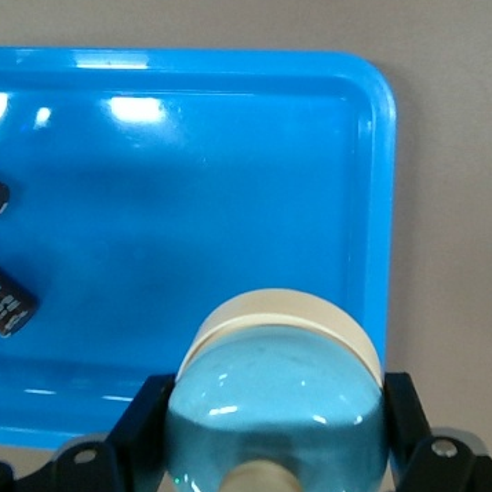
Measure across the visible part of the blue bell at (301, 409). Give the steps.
True span ~ 5.3 cm
Edges: (168, 409), (383, 409)
Span in the image = 383 - 168 = 215 px
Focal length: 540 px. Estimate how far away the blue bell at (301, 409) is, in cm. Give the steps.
Distance = focal length * true span / span in the image = 540 * 5.3 / 215 = 13.3 cm
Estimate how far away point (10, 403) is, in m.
0.379
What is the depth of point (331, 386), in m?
0.126
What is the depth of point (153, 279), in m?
0.364
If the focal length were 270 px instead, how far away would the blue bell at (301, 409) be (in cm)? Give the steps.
Distance = focal length * true span / span in the image = 270 * 5.3 / 215 = 6.7 cm
